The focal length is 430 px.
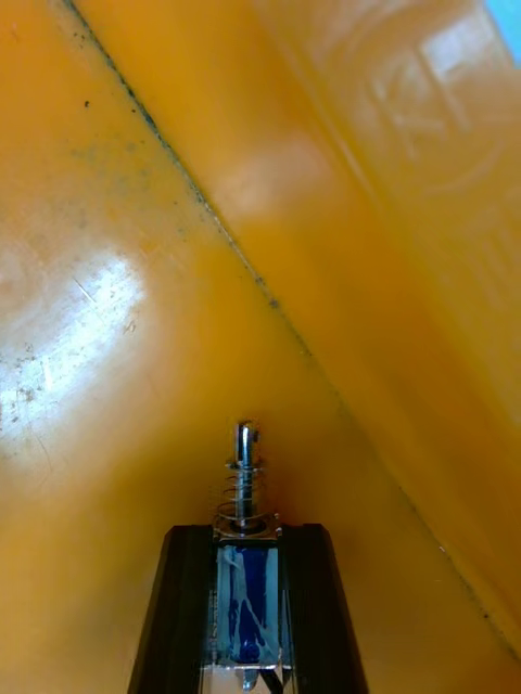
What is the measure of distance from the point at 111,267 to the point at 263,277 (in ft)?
0.112

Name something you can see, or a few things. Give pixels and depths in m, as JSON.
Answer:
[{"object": "yellow bin", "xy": [107, 218], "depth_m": 0.094}]

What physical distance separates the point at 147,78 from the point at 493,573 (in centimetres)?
11.5

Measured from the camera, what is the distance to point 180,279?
9.8 cm

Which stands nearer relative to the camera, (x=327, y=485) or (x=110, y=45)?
(x=110, y=45)

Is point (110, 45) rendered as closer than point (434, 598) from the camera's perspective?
Yes

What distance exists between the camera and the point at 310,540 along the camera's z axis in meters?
0.094

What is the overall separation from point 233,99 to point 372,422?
6.9 cm

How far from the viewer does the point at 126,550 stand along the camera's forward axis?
0.105m

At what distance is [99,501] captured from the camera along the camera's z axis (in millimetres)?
103

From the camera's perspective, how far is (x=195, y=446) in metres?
0.103

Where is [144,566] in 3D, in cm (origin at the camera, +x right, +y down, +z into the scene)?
(-2.6, 5.8, 10.6)

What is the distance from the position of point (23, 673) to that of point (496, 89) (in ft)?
0.489

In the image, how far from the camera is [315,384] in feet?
0.341

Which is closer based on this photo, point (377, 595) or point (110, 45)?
point (110, 45)

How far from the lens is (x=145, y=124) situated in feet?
0.304

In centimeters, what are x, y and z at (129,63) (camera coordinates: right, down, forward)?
(-2.3, -5.1, 7.9)

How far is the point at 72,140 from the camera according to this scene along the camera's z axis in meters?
0.092
